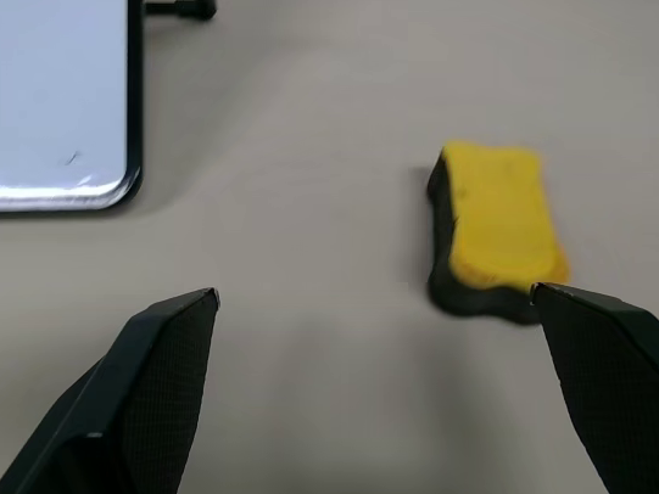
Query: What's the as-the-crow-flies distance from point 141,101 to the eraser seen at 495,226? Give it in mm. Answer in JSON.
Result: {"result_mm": 131}
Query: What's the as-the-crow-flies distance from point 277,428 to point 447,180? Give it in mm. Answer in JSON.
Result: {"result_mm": 100}
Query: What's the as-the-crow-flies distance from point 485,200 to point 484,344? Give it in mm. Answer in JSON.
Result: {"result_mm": 47}
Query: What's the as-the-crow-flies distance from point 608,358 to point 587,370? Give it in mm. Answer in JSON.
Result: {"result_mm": 7}
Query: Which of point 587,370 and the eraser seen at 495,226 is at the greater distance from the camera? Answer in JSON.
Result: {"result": "eraser seen at 495,226"}
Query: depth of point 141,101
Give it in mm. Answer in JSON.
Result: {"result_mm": 175}
